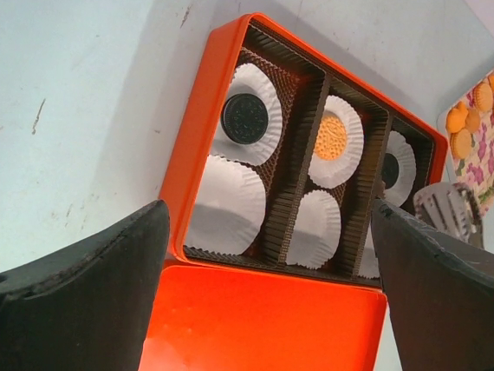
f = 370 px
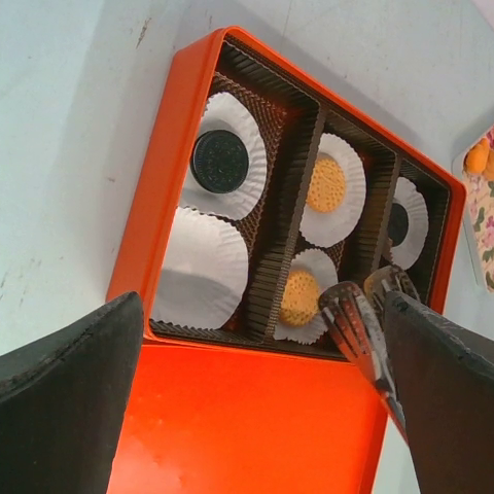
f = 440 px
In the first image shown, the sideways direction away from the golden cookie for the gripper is left.
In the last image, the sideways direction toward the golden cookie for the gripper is right.
